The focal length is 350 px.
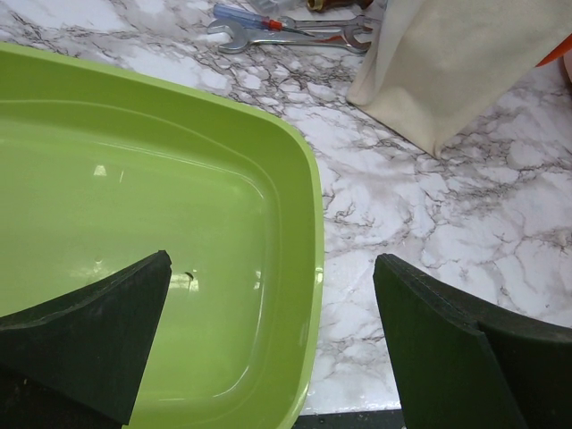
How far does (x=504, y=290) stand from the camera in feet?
1.420

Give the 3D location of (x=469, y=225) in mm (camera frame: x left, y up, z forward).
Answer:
(-234, -9, 449)

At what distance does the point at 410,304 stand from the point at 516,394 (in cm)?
5.5

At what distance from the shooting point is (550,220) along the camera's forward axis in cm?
49.9

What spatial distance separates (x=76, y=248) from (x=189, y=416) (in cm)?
17.0

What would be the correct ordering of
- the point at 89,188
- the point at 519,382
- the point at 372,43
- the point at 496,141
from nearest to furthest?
the point at 519,382 < the point at 89,188 < the point at 372,43 < the point at 496,141

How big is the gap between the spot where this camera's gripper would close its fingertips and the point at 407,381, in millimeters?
67

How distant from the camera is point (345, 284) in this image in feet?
1.218

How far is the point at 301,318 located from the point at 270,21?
372 mm

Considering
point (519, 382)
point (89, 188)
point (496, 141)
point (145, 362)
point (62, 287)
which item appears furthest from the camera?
point (496, 141)

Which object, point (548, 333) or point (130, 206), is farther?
point (130, 206)

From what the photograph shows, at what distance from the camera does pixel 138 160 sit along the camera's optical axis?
1.126 ft

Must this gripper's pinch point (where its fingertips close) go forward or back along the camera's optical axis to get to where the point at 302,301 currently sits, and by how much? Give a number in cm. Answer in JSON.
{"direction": "forward", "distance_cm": 13.7}

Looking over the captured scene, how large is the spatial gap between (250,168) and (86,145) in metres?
0.159

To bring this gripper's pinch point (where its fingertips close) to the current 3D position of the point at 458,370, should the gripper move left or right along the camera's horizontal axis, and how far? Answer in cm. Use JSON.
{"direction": "right", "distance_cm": 4.7}

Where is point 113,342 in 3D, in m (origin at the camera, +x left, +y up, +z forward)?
(0.052, -0.037, 0.103)

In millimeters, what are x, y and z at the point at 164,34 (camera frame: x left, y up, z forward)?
(145, 215, 404)

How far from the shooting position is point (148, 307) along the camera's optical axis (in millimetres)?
128

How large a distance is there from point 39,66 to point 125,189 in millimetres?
116

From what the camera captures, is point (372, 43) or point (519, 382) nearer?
point (519, 382)

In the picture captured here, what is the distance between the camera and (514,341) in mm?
62

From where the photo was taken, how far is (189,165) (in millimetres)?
357

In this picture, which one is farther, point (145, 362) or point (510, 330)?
point (145, 362)

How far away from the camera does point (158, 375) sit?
29.1 cm

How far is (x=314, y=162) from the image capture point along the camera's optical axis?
0.313 m

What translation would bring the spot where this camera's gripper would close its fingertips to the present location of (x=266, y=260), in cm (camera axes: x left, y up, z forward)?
(1.5, -2.3, 19.9)
